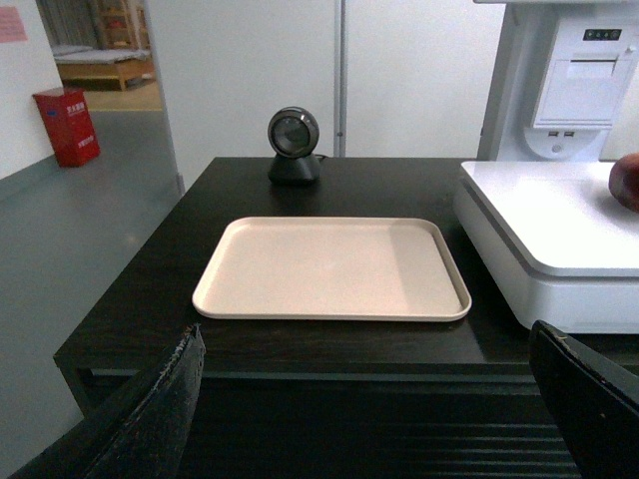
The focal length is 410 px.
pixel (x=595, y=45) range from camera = 0.547 meters.
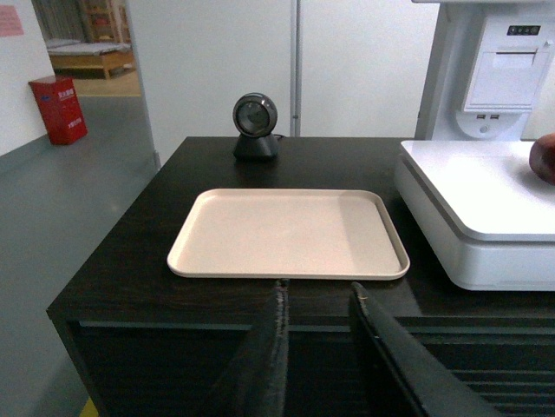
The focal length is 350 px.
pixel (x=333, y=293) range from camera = 0.407 meters.
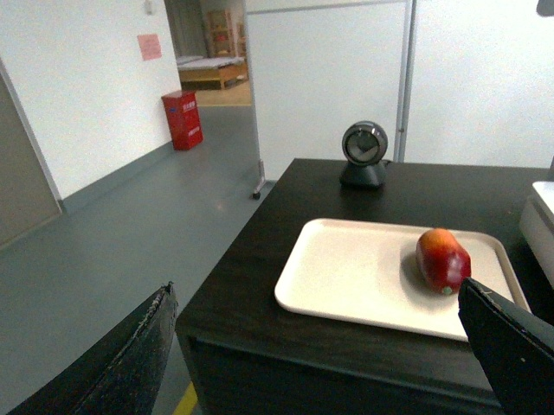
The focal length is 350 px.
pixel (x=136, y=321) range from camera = 0.082 meters.
